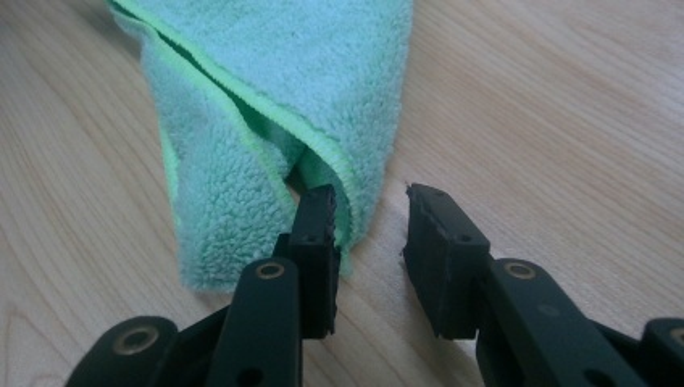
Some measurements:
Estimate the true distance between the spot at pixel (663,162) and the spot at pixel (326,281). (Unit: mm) 121
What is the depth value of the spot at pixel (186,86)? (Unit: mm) 114
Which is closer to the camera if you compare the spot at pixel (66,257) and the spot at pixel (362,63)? spot at pixel (362,63)
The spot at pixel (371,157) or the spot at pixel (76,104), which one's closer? spot at pixel (371,157)
